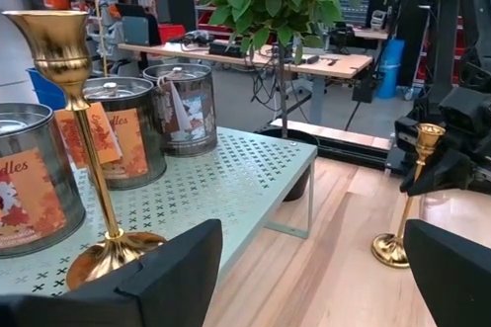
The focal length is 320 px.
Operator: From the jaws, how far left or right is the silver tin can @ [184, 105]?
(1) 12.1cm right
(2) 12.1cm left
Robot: 2
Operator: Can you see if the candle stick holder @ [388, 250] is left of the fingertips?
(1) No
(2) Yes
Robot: 1
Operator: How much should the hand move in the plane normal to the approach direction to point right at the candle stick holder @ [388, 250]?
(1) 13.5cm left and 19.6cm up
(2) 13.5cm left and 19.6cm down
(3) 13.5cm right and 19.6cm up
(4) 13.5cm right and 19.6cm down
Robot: 4
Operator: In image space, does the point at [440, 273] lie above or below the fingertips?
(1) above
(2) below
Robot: 2
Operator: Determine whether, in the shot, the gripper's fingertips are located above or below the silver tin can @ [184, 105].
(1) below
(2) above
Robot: 1
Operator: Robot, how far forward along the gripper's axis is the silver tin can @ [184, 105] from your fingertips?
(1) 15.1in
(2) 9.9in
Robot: 2
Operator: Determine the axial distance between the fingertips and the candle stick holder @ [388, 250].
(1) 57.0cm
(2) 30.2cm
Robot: 2
